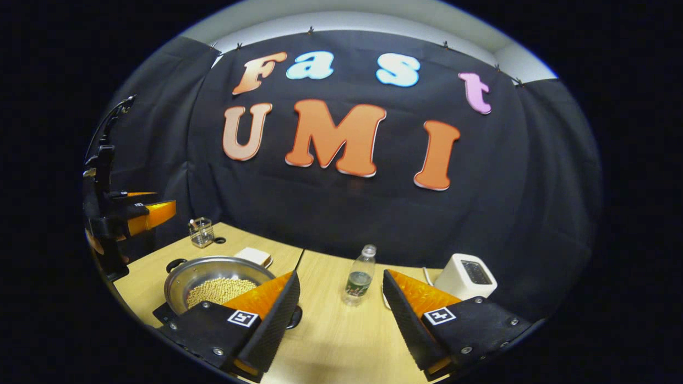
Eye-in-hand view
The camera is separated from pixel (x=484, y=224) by fifty-four centimetres.
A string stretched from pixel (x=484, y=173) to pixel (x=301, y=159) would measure sixty-seven centimetres.
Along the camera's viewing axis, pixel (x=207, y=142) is fifty-nine centimetres out.
